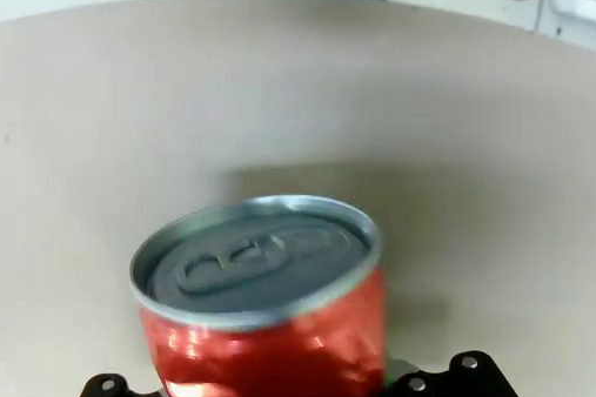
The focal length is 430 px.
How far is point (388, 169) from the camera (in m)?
0.116
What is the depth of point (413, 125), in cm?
11.1
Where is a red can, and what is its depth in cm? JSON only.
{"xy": [260, 291], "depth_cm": 9.4}
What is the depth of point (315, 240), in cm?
10.5
